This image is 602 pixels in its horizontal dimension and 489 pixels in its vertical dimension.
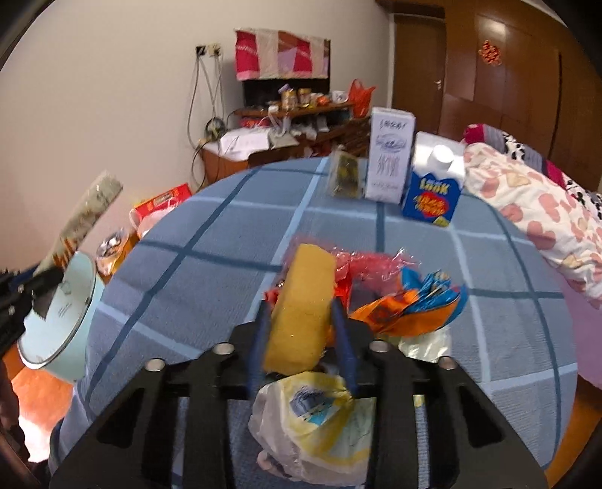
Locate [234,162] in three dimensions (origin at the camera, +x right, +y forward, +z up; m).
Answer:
(-0.333, 1.146, 0.449)

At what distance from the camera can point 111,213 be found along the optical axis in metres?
1.018

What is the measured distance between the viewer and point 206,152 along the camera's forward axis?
126.8 cm

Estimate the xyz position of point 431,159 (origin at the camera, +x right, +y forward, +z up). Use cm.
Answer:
(16.3, 23.6, 10.7)

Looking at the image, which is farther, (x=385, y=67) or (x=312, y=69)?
(x=385, y=67)

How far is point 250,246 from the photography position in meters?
0.255

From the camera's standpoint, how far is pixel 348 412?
9.3cm

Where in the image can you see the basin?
(64, 320)

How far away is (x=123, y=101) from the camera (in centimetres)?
78.5

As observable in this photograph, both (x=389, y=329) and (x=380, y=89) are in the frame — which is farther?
(x=380, y=89)

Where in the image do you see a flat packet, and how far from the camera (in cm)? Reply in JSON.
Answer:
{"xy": [344, 177], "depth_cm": 35.0}

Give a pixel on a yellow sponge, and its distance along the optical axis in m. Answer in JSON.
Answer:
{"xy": [305, 278], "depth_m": 0.135}

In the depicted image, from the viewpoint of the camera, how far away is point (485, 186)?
0.500 meters

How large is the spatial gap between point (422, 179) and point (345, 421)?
0.272m

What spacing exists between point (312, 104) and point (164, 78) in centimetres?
95.4

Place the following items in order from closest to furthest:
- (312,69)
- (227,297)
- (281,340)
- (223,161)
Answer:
(281,340) → (227,297) → (223,161) → (312,69)

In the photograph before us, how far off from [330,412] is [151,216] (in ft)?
3.925

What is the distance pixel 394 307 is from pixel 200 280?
18.1 cm

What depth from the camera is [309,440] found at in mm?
72

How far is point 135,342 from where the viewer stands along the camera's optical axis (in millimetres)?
156
